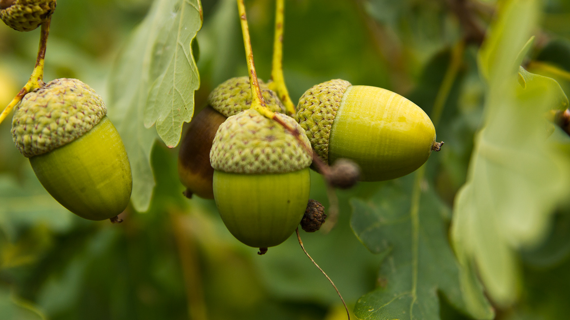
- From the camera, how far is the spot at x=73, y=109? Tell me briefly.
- Close to 13.0 cm.
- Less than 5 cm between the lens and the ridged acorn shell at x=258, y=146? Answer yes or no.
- No.
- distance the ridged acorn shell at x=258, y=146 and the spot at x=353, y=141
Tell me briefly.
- ~2.0 cm
